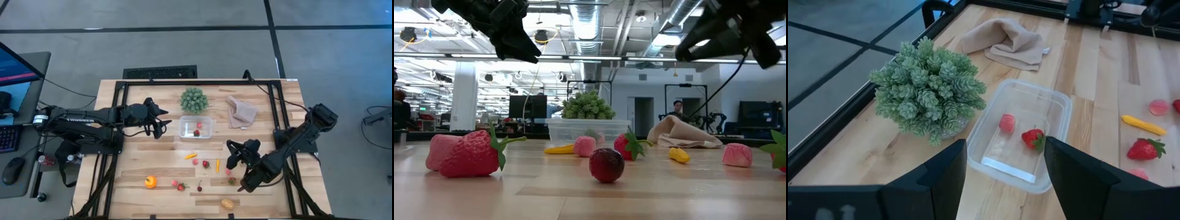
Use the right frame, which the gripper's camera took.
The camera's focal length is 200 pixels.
Is the strawberry near 1034,138 left or right of the robot hand?
Answer: right
fingertips to the strawberry near 1034,138, forward component along the gripper's axis only, in cm? Digits only.
Answer: 17.3
